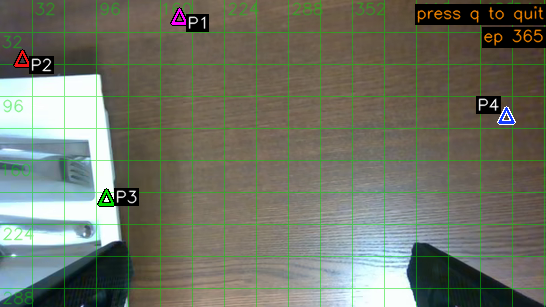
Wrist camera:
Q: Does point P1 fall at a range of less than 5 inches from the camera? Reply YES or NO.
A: NO
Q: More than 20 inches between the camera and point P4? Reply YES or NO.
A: NO
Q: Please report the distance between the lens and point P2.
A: 11.9 inches
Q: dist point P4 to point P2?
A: 19.8 inches
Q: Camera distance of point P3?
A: 10.6 inches
